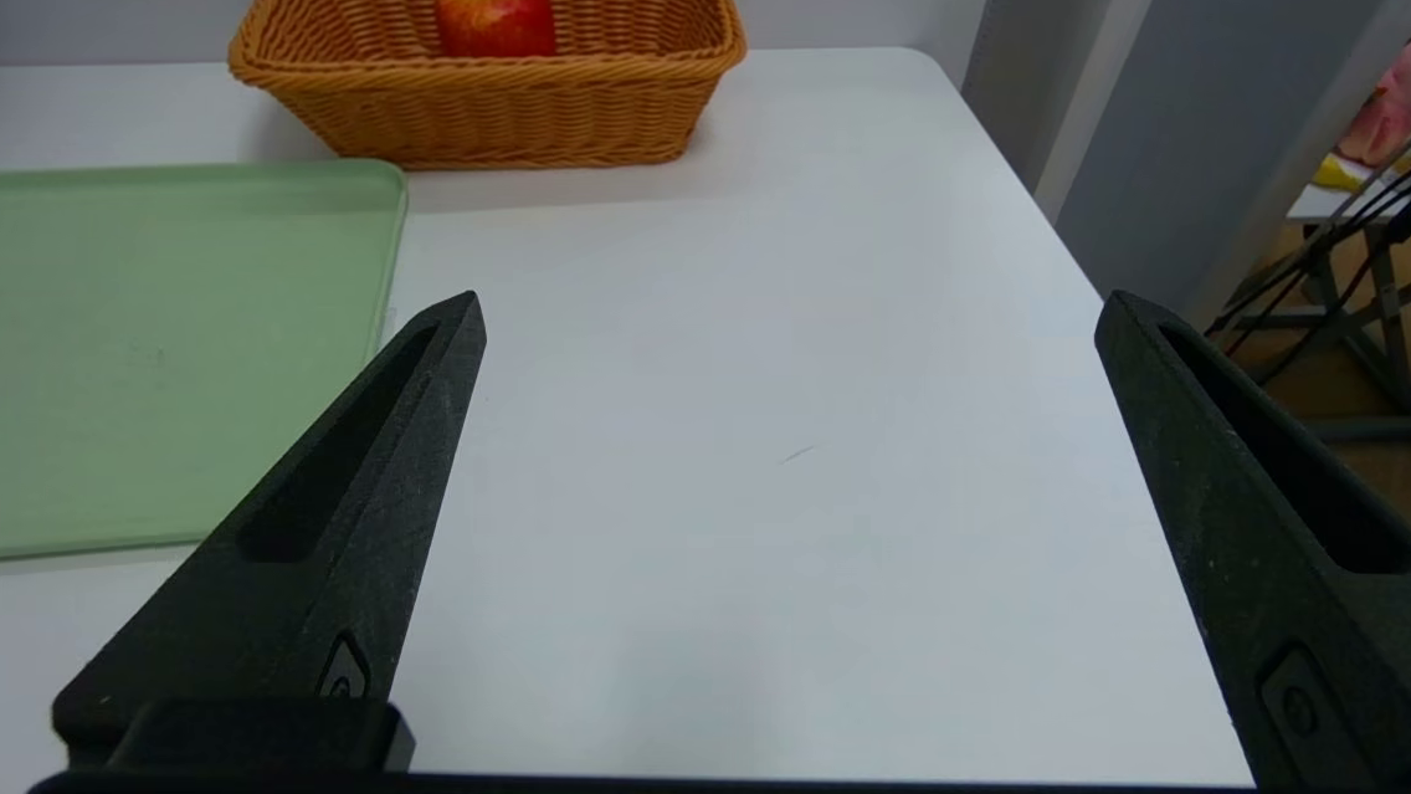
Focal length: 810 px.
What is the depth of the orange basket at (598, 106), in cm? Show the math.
Physical size: about 28.7 cm
Edge pixels: (229, 56), (744, 53)
Apparent size = sqrt((744 - 229)^2 + (56 - 53)^2) = 515 px
Depth = focal length * physical size / apparent size = 810 * 28.7 / 515 = 45.1 cm
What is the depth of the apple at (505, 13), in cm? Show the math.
Physical size: about 7.3 cm
Edge pixels: (436, 13), (552, 13)
Apparent size = 552 - 436 = 116 px
Depth = focal length * physical size / apparent size = 810 * 7.3 / 116 = 51.0 cm
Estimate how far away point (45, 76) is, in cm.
58.1
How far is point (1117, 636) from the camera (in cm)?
32.4
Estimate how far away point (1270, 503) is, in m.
0.078
